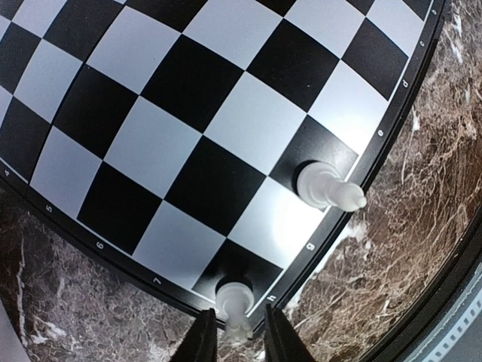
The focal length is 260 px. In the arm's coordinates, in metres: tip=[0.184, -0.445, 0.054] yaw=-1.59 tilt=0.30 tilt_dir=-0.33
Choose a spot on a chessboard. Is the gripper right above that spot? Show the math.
Chessboard: at (163, 124)
Spot straight below the gripper: (240, 319)
Error right in the image ≈ -0.028 m
Error up in the image ≈ 0.076 m
Image right, in the arm's axes = (cos(yaw), sin(yaw)) = (cos(-1.59), sin(-1.59)) = (-0.019, -1.000)
Image up, in the arm's axes = (-sin(yaw), cos(yaw)) = (1.000, -0.019)
Move = error right × image right + error up × image up = -0.028 × (-0.019, -1.000) + 0.076 × (1.000, -0.019) = (0.077, 0.027) m
Goal = tip + move = (0.184, -0.445) + (0.077, 0.027) = (0.261, -0.418) m
Distance to move = √(0.077² + 0.027²) = 0.082 m
Lined up (within 0.02 m)? 0.082 ≥ 0.02, so no
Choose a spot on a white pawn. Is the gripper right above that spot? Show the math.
White pawn: at (321, 188)
Spot straight below the gripper: (240, 319)
Error right in the image ≈ 0.033 m
Error up in the image ≈ 0.051 m
Image right, in the arm's axes = (cos(yaw), sin(yaw)) = (cos(-1.59), sin(-1.59)) = (-0.019, -1.000)
Image up, in the arm's axes = (-sin(yaw), cos(yaw)) = (1.000, -0.019)
Move = error right × image right + error up × image up = 0.033 × (-0.019, -1.000) + 0.051 × (1.000, -0.019) = (0.050, -0.034) m
Goal = tip + move = (0.184, -0.445) + (0.050, -0.034) = (0.234, -0.479) m
Distance to move = √(0.050² + (-0.034)²) = 0.060 m
Lined up (within 0.02 m)? 0.060 ≥ 0.02, so no
